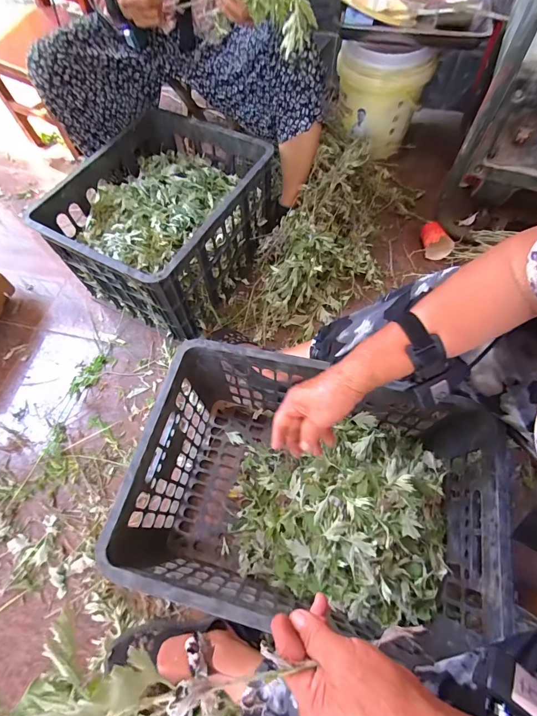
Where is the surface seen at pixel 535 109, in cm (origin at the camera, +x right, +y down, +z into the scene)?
(52.9, -49.3, 67.9)

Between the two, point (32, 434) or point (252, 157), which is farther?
point (252, 157)

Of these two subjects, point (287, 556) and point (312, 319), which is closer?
point (287, 556)

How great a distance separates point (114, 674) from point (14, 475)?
65.8 centimetres

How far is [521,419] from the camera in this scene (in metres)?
0.429

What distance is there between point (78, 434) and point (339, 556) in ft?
1.961

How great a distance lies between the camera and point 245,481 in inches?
27.20

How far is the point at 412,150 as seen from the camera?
1.161m

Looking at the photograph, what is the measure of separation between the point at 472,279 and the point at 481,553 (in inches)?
13.96

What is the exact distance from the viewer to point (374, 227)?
38.18 inches

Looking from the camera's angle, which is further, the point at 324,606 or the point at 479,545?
the point at 479,545

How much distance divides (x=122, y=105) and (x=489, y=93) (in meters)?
0.824

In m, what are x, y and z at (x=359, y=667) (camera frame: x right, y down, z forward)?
(0.063, 0.213, 0.240)

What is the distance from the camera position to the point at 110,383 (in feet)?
2.701

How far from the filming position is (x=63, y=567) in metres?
0.646

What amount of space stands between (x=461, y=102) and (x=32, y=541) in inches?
70.34

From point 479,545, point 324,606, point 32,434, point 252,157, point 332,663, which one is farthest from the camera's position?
point 252,157

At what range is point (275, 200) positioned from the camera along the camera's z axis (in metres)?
1.037

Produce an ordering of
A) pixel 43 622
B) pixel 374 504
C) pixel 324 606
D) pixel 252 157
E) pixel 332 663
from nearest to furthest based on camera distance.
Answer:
pixel 332 663
pixel 324 606
pixel 374 504
pixel 43 622
pixel 252 157

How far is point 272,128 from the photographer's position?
78.6 cm

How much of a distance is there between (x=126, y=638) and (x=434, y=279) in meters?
0.703

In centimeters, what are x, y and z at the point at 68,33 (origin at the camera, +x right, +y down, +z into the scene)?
(-43.0, -69.7, 73.0)

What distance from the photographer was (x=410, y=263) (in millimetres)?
952
